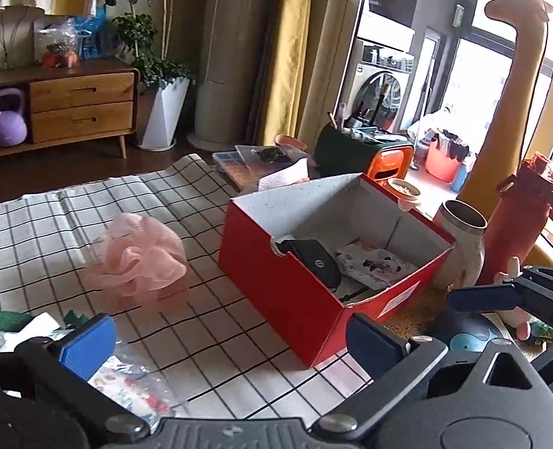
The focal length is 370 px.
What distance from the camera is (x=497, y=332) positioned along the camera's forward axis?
0.463 meters

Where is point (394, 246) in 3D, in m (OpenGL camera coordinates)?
(0.195, -0.035, -0.579)

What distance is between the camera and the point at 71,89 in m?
1.297

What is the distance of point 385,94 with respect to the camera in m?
2.069

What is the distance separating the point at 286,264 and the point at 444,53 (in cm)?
284.8

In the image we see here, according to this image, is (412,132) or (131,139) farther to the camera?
(412,132)

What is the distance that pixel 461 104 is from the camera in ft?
8.616

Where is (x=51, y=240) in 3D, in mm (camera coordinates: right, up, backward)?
(-320, -23, -451)

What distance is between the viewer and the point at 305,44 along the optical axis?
161.1cm

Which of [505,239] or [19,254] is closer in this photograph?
[19,254]

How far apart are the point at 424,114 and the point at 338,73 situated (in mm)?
1368

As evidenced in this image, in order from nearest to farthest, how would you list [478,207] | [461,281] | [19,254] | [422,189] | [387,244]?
1. [19,254]
2. [461,281]
3. [387,244]
4. [478,207]
5. [422,189]

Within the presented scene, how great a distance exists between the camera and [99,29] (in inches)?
57.40

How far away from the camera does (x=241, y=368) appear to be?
1.206ft

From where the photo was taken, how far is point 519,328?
19.13 inches

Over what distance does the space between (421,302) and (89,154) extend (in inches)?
64.41

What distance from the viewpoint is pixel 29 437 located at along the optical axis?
0.043m

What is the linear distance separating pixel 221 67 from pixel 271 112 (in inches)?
13.72

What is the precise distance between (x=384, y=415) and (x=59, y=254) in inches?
19.18

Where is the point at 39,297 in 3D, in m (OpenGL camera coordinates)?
(-0.284, -0.089, -0.368)

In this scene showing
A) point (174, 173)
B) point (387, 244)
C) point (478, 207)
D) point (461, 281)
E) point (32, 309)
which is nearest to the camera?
point (32, 309)

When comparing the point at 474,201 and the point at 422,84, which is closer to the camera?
the point at 474,201

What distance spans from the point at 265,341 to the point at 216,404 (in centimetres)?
10.2
